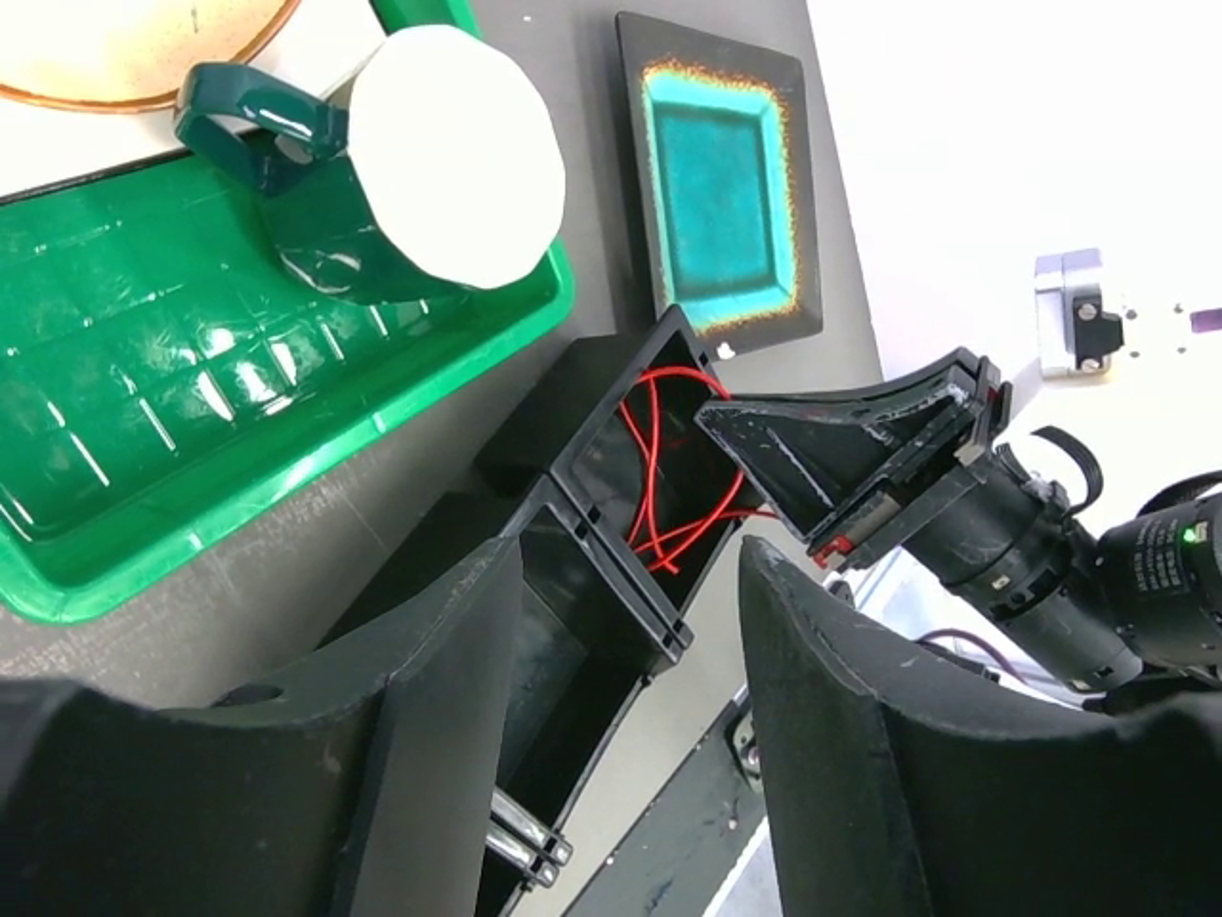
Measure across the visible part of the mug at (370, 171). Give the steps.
Actual span ≈ 11.2 cm
Endpoints: (255, 191), (556, 140)
Span in pixels = √((556 − 255)² + (191 − 140)²) = 305 px
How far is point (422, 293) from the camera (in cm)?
26.8
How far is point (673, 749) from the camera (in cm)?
52.4
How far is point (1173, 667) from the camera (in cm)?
27.6
